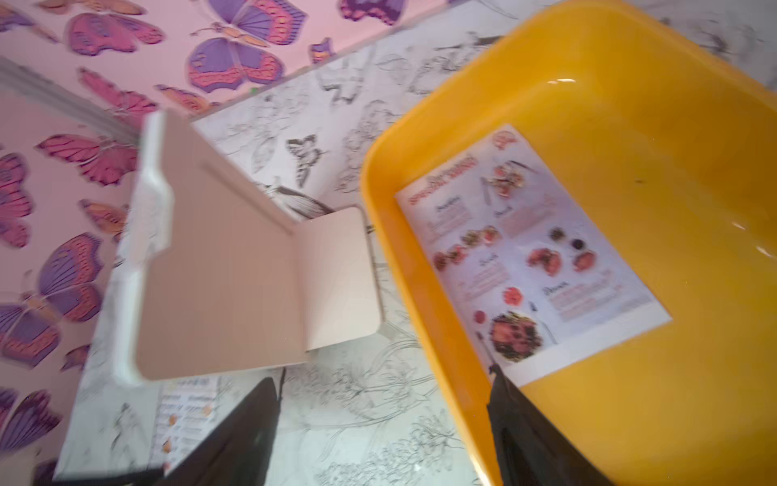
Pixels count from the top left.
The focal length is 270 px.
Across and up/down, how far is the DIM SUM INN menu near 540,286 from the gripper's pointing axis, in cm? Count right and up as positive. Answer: 14.0, -5.6
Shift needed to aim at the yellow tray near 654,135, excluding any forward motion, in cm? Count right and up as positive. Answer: 22.9, 5.7
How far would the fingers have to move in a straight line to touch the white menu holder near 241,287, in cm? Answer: 17.2
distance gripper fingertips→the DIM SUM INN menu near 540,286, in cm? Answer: 20.5
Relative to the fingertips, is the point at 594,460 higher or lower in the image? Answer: lower
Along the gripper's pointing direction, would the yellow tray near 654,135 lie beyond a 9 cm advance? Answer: yes
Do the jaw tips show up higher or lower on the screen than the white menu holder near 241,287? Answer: lower
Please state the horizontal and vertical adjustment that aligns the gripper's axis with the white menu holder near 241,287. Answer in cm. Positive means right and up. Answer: -11.6, -4.6
